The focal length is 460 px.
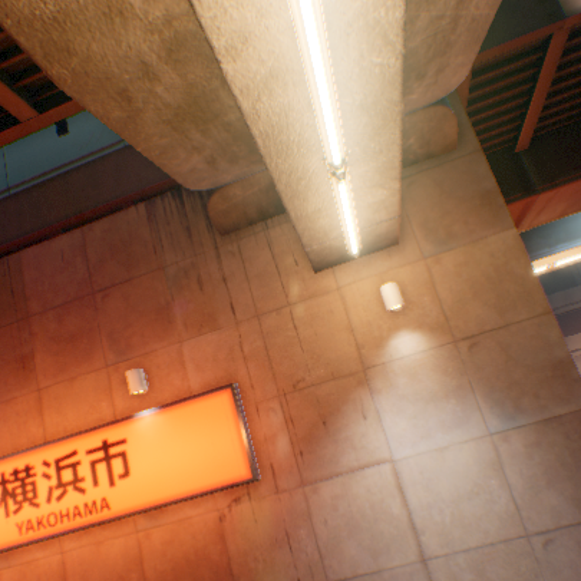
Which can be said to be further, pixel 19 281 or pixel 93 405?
pixel 19 281

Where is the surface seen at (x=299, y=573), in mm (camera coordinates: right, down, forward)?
(132, 4436, 6616)

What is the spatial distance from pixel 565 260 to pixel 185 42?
656 inches

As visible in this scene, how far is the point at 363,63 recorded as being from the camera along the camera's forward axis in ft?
14.1

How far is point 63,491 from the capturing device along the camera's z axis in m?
7.67

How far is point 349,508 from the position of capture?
22.3 ft

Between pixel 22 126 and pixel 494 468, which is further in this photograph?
pixel 22 126

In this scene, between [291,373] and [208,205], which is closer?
[291,373]

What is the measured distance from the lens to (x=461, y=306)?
744 centimetres

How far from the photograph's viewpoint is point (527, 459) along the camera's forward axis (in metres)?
6.50

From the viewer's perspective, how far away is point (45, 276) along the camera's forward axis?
942 cm

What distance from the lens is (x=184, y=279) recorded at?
870 centimetres

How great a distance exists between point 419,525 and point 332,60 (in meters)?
6.14

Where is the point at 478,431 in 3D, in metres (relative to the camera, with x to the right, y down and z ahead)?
(2.87, 2.18, 6.77)

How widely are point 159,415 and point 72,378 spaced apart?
6.91 ft

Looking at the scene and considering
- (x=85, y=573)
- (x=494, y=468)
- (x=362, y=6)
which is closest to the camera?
(x=362, y=6)

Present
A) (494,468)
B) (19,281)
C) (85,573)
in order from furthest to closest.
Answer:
(19,281) → (85,573) → (494,468)

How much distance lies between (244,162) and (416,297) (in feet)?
11.4

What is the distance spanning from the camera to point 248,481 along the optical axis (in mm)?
7054

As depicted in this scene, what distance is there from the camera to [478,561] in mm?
6180

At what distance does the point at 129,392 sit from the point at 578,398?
739cm

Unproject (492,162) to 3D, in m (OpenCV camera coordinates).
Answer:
(4.98, -3.03, 11.90)

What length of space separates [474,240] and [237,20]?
18.0ft
